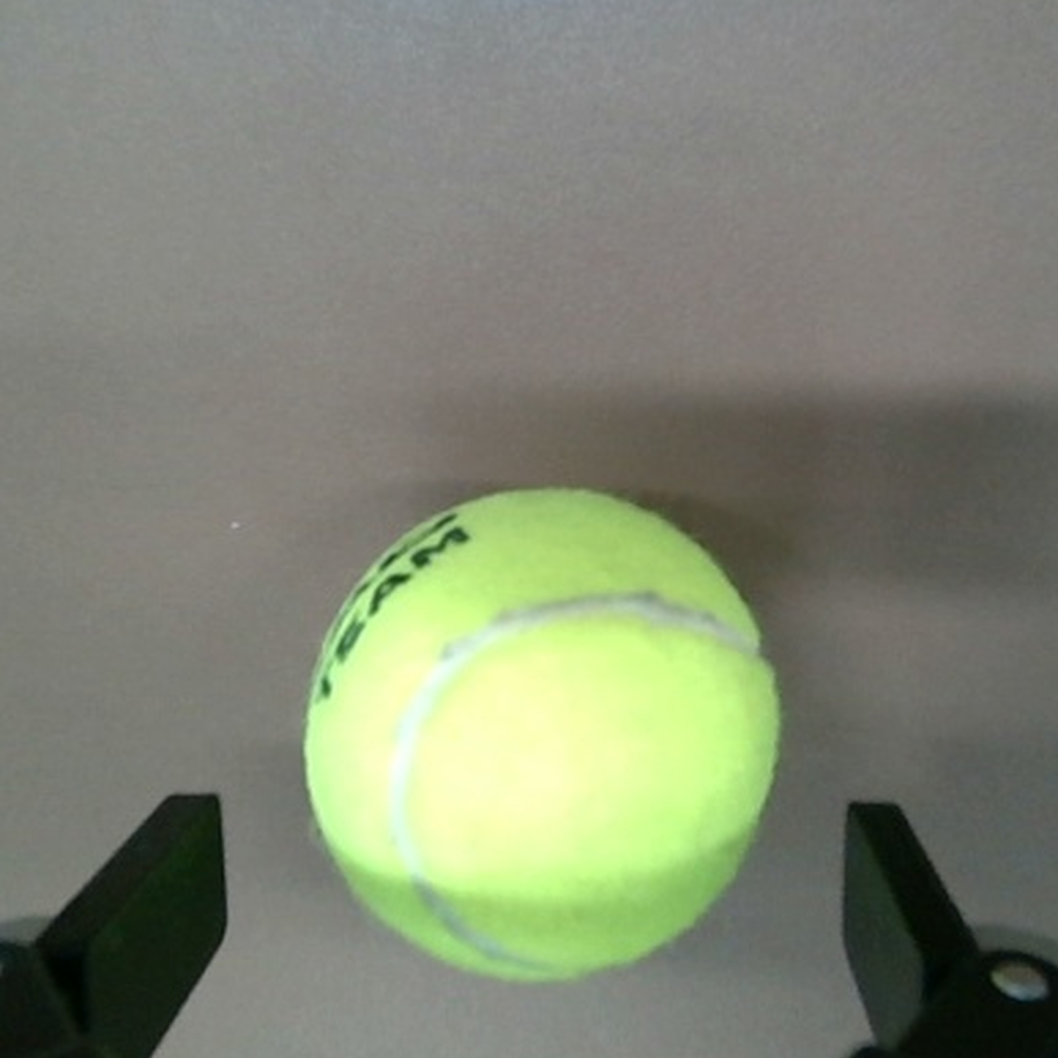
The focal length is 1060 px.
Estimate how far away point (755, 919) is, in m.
0.175
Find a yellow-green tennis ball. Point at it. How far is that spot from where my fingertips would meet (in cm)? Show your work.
Where the fingertips would meet: at (544, 824), depth ≈ 16.4 cm
Yellow-green tennis ball: at (542, 736), depth ≈ 11.9 cm
Forward = object depth - fingertip depth = 11.9 - 16.4 = -4.5 cm
Right of the fingertips ≈ 0.3 cm
Down from the fingertips ≈ -2.6 cm
Distance = √(forward² + right² + down²) = √((-4.5)² + 0.3² + (-2.6)²) = 5.2 cm
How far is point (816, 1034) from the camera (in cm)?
17.8
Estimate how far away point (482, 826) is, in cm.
11.9
